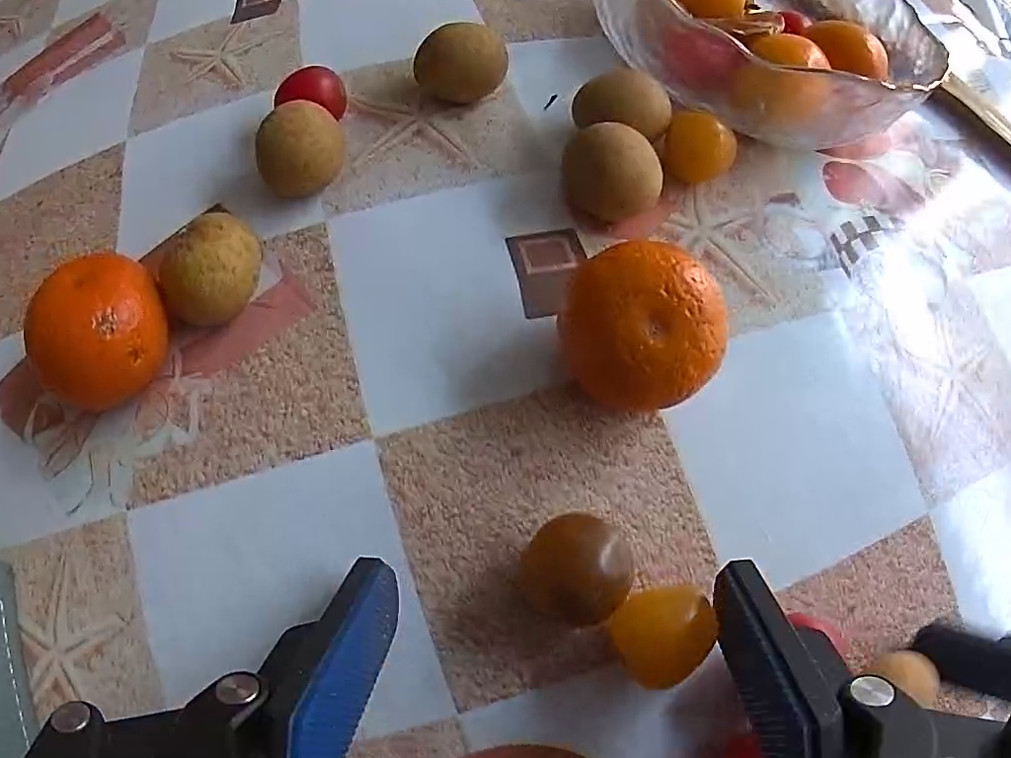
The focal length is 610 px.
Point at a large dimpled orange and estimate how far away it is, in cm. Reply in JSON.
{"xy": [643, 326], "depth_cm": 11.7}
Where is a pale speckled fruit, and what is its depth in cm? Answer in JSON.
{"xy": [209, 267], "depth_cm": 11.9}
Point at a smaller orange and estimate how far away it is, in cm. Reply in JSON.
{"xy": [96, 332], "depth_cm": 10.3}
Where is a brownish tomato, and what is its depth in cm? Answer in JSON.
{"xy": [576, 566], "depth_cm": 11.3}
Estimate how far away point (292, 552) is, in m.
0.121
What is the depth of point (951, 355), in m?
0.162
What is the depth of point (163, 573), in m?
0.115
